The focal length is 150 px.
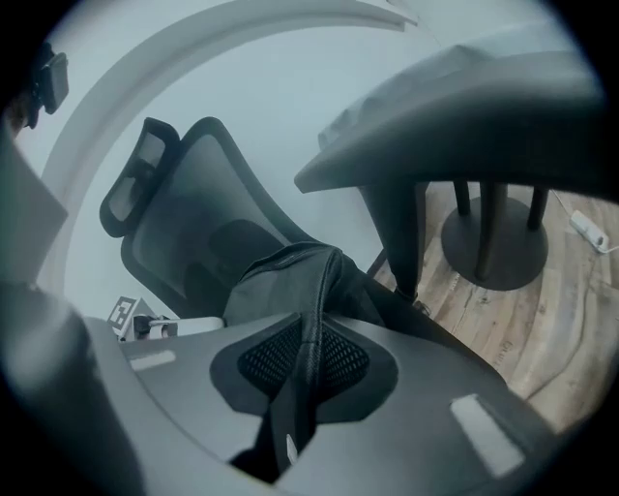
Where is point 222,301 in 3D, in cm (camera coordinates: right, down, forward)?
(-23.5, 15.3, 34.5)

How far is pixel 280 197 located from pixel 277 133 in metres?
0.221

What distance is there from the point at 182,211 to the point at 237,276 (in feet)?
0.764

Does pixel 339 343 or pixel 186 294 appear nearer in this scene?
pixel 339 343

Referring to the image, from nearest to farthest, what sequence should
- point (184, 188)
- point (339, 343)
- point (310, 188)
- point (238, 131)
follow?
point (339, 343)
point (310, 188)
point (184, 188)
point (238, 131)

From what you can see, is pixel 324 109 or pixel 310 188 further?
pixel 324 109

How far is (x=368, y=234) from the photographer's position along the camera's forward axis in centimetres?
74.4

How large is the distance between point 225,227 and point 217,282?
0.147 metres

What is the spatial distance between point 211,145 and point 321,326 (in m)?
0.458

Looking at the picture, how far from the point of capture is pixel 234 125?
1.146ft

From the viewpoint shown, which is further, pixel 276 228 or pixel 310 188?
pixel 276 228

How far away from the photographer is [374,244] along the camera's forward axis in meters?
0.796

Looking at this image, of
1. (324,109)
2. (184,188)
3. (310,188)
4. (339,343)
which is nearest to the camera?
(339,343)

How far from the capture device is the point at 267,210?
32.8 cm

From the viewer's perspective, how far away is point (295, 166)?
18.39 inches

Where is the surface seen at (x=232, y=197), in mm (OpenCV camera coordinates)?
(-193, -119, 330)

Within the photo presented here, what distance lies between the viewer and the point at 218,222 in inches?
12.93

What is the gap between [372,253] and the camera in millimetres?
814

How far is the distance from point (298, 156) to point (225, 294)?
486mm

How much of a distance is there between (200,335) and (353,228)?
0.688 meters

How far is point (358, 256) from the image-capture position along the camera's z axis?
760mm

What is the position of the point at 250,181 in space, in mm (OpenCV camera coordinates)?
(-142, -149, 315)

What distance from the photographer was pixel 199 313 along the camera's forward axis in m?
0.342
